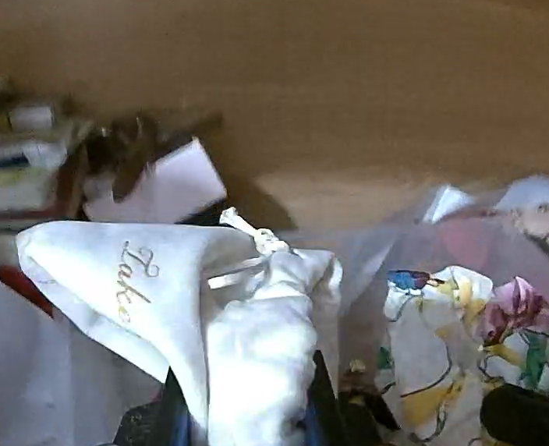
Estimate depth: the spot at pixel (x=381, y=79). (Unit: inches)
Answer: Approximately 12.8 in.
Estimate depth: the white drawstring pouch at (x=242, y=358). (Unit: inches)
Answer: Approximately 3.9 in.
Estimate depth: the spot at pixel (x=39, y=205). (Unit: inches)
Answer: Approximately 7.3 in.
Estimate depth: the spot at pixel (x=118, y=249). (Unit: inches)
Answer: Approximately 4.6 in.
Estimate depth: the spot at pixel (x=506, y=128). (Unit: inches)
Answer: Approximately 14.7 in.
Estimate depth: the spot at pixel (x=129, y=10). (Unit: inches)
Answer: Approximately 10.2 in.
